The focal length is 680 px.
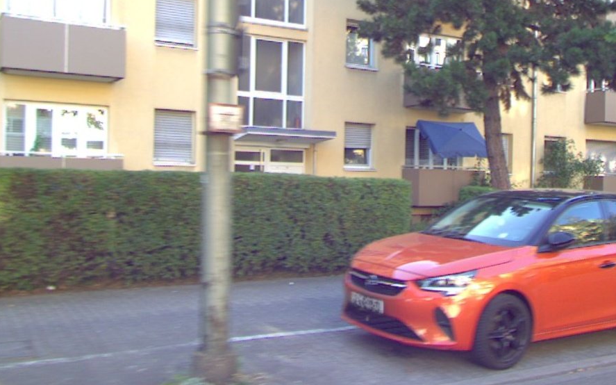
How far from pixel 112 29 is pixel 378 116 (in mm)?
7935

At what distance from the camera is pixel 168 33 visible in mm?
16598

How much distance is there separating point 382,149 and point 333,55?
9.73 ft

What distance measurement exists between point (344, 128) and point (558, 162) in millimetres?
8312

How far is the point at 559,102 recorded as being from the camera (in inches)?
917

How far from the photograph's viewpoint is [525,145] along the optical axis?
22.5m

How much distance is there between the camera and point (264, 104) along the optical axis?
20.6m

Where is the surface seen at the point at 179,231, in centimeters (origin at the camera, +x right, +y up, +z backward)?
(-166, -48, -889)

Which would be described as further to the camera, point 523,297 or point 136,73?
point 136,73

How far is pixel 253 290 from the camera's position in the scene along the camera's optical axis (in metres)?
8.82

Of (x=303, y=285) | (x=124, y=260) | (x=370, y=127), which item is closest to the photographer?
(x=303, y=285)

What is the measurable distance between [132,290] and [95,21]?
9151 mm

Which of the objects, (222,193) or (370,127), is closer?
(222,193)

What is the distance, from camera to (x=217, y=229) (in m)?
5.02

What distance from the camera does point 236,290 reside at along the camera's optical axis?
8.58 meters

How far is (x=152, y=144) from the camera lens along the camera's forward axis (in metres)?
16.5

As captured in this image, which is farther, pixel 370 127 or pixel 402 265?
pixel 370 127

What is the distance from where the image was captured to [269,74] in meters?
20.4

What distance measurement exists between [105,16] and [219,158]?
12.0m

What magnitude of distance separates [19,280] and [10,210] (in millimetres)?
894

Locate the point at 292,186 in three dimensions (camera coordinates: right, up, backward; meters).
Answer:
(-0.22, 0.09, -9.64)

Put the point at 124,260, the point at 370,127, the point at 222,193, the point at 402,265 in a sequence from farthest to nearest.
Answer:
the point at 370,127, the point at 124,260, the point at 402,265, the point at 222,193

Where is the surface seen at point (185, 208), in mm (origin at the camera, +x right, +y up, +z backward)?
(-1589, -201, -8872)
